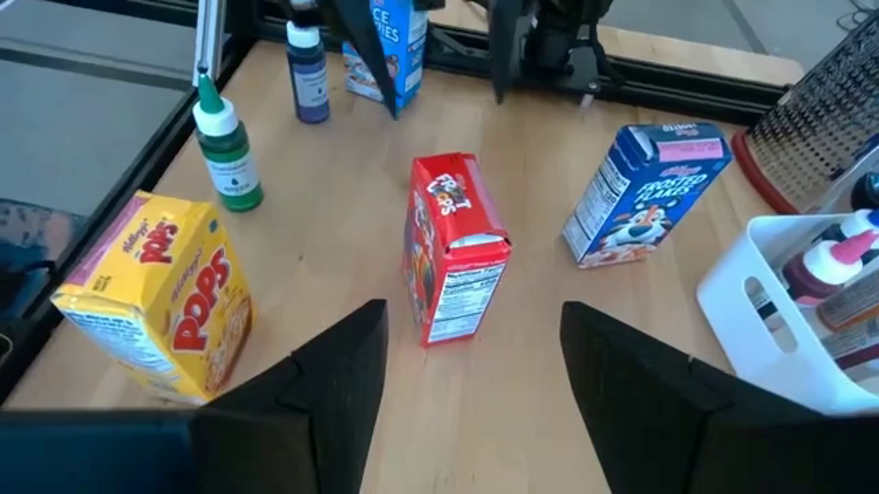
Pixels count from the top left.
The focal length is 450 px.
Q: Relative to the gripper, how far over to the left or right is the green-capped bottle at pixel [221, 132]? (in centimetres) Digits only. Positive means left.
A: 16.5
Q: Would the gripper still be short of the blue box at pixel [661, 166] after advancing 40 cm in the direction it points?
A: no
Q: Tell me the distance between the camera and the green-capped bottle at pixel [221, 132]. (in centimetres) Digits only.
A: 31.6
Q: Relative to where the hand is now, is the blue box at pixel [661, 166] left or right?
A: right
